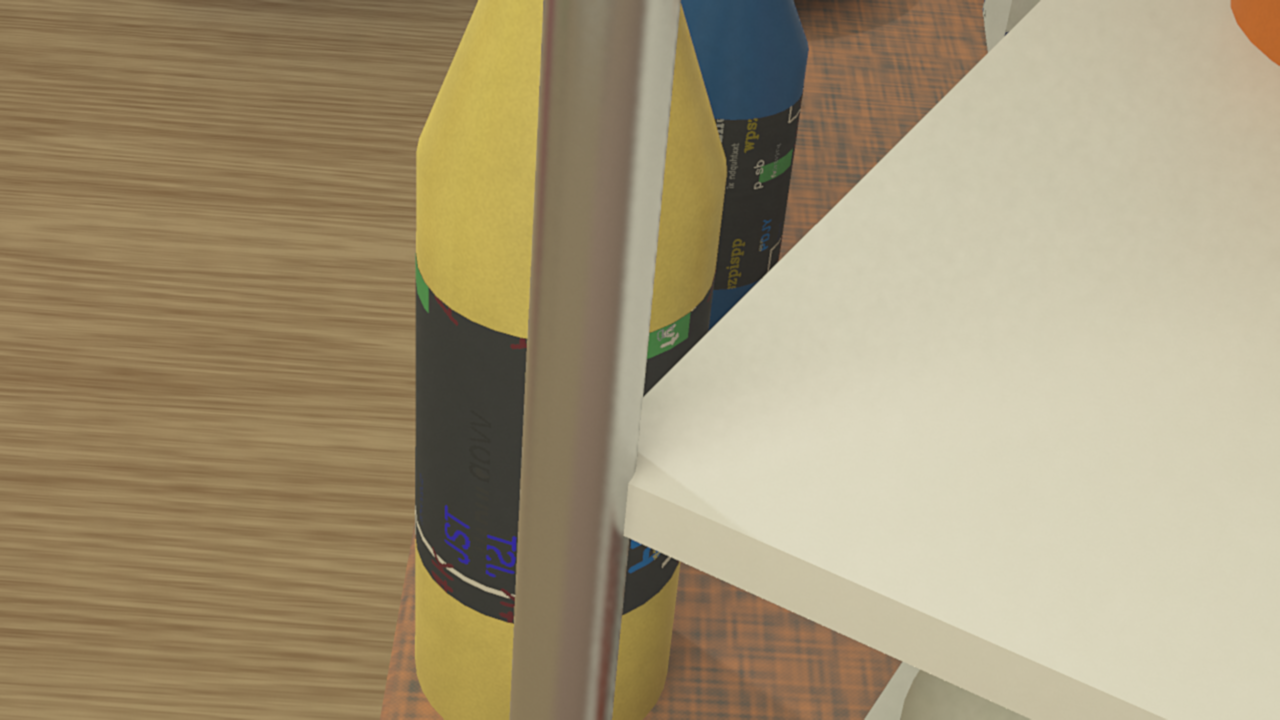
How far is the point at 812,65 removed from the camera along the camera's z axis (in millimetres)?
694

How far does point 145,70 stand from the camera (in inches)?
79.54

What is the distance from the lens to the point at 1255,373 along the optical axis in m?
0.239

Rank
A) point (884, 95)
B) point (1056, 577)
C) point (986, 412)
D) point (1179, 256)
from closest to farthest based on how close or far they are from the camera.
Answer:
point (1056, 577) → point (986, 412) → point (1179, 256) → point (884, 95)

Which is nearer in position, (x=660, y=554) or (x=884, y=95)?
(x=660, y=554)

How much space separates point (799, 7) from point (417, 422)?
15.59 inches

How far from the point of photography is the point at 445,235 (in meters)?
0.344

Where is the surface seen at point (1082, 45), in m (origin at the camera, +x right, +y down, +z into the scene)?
(0.075, -0.053, 0.313)

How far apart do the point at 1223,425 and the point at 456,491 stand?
0.608 ft

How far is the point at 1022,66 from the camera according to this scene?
1.000 feet

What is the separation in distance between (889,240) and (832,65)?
44.9 cm

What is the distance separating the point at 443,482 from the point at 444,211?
65 millimetres

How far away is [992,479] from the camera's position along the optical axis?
0.218 metres

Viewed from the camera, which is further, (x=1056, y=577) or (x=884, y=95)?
(x=884, y=95)

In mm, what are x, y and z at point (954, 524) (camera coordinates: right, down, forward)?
(36, 19, 211)

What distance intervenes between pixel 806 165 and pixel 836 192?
0.062 ft

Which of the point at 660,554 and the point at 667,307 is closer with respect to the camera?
the point at 667,307

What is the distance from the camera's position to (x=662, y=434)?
22.0 centimetres

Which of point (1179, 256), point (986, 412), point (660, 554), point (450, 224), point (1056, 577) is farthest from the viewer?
point (660, 554)

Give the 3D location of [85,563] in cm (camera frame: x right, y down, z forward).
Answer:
(-42.2, 15.5, 140.0)

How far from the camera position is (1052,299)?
25.0 centimetres

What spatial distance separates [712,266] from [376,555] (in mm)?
1105

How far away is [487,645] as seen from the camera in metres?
0.397
